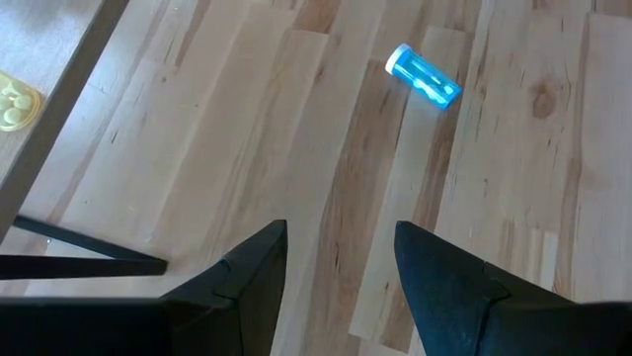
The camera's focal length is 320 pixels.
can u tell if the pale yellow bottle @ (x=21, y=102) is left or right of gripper left
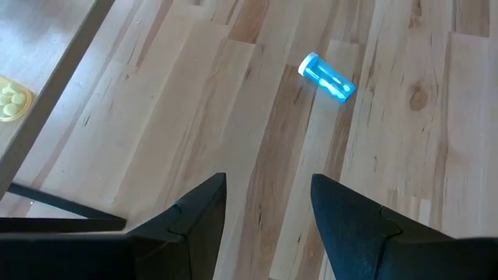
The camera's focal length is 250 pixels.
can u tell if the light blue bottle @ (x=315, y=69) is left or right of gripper right
